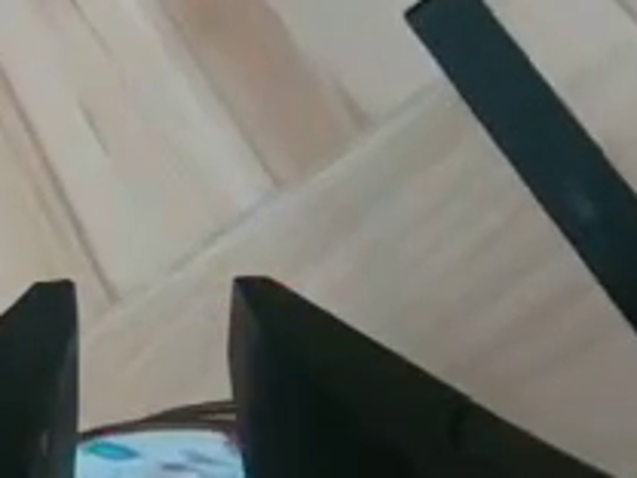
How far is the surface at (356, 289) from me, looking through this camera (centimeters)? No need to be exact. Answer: About 20 centimeters
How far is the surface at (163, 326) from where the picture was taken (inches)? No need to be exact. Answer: About 8 inches
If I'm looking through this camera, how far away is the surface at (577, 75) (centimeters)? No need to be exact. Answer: About 33 centimeters
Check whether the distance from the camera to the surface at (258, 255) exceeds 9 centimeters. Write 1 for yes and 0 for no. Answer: 1
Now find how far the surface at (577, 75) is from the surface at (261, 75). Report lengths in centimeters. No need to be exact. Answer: About 11 centimeters
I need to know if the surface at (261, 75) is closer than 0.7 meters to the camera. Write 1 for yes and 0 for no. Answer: 1
